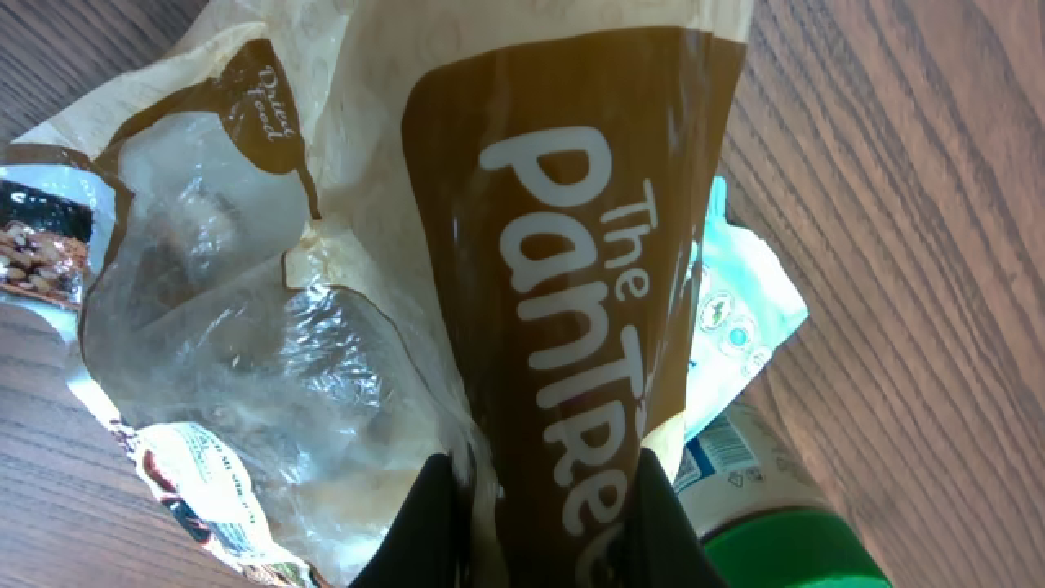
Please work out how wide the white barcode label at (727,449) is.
0.014 meters
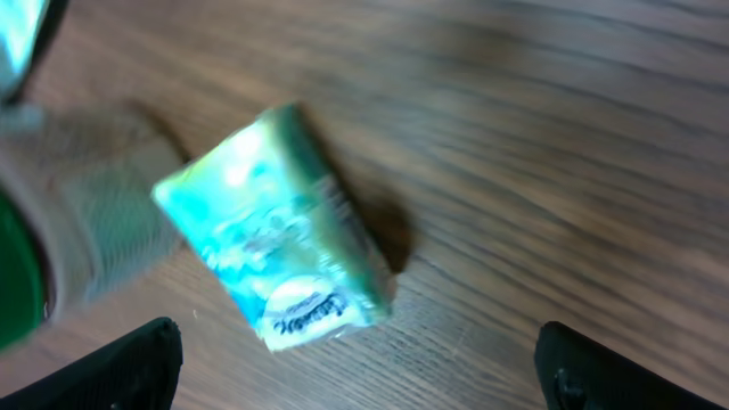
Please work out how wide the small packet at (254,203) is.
0.049 meters
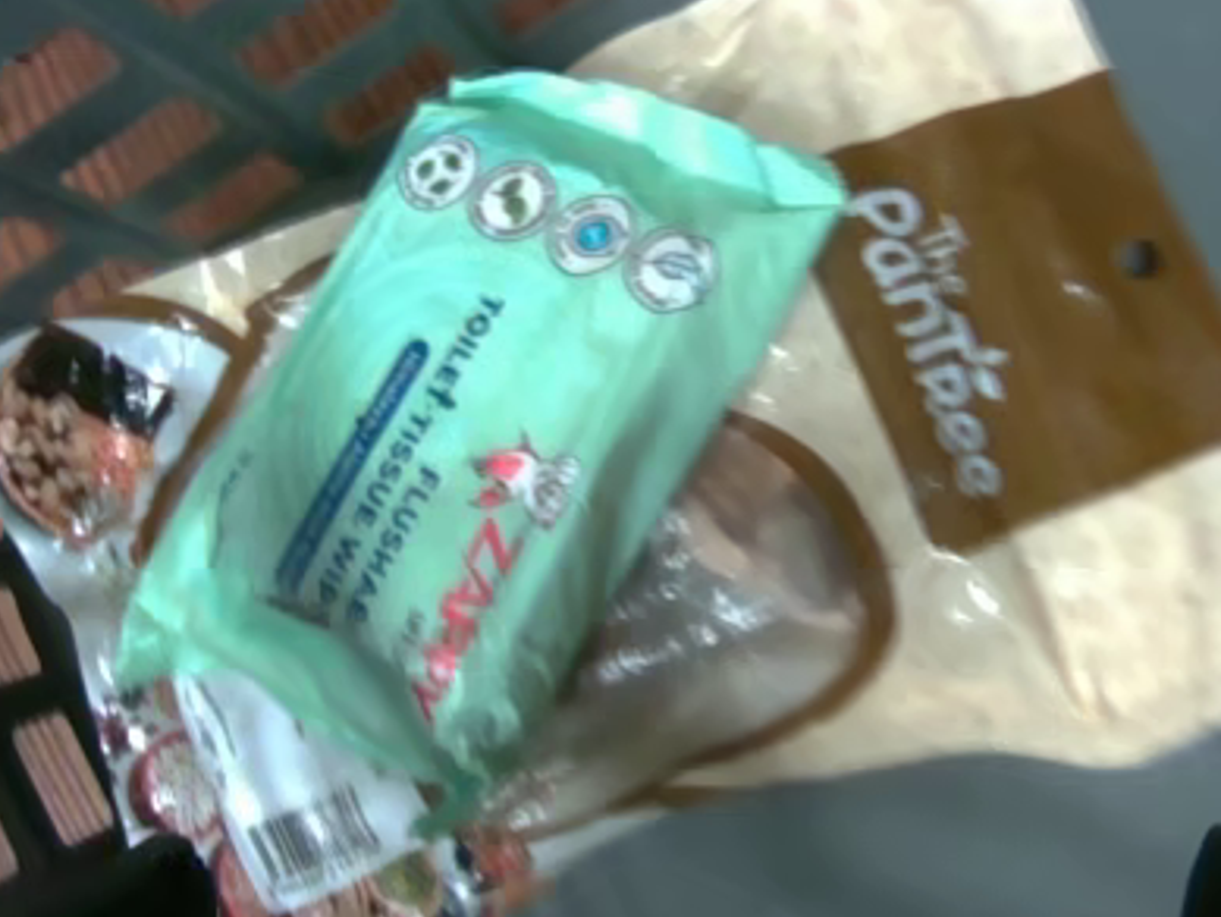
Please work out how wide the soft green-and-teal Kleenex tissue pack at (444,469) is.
0.066 meters
